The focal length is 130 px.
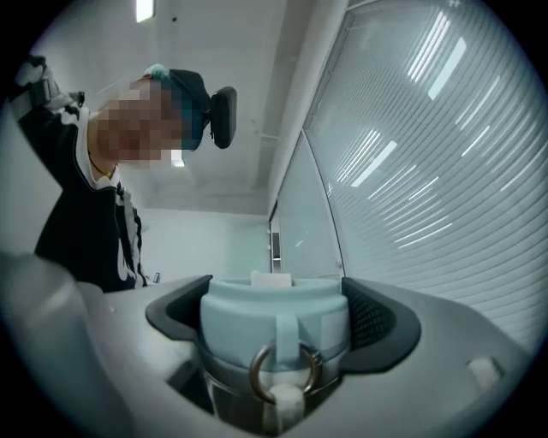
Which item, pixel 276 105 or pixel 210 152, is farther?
pixel 210 152

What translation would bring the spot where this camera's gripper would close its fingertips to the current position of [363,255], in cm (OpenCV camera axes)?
(35.4, 9.7, 34.7)

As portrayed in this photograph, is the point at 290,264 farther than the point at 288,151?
No

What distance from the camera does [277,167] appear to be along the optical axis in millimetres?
2072

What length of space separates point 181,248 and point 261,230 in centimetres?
167.1

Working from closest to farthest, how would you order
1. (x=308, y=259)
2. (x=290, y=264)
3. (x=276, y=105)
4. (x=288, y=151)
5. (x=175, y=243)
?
1. (x=308, y=259)
2. (x=290, y=264)
3. (x=288, y=151)
4. (x=276, y=105)
5. (x=175, y=243)

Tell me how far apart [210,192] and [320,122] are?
282.1 centimetres

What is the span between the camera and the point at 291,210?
1339 mm

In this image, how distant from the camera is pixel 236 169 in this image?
111.06 inches

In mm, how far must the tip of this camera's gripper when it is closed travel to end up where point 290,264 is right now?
1224

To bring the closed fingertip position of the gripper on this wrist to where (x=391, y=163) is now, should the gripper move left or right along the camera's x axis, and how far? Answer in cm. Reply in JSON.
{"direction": "right", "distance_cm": 40.3}

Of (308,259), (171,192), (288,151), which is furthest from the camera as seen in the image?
(171,192)

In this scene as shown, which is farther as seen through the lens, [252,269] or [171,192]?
[171,192]

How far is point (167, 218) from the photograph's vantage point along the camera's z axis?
2.368m

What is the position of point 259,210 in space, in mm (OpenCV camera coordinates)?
(-371, -177, 2895)

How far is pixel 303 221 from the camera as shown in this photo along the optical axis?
1.034 metres

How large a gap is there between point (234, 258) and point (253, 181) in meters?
1.803

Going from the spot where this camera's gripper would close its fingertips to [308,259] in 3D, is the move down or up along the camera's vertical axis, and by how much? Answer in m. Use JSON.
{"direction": "down", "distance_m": 0.246}

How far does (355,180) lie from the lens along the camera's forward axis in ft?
1.703

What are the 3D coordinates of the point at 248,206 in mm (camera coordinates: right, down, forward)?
(-624, -255, 2886)

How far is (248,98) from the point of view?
1.521 m

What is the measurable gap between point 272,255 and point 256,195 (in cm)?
146.2

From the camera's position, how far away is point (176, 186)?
2.773 meters

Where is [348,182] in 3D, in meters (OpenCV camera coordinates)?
(0.342, -0.169, 0.566)

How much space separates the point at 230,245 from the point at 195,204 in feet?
4.235

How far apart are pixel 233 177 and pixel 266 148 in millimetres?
1125

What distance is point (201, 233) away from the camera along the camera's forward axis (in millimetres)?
2409
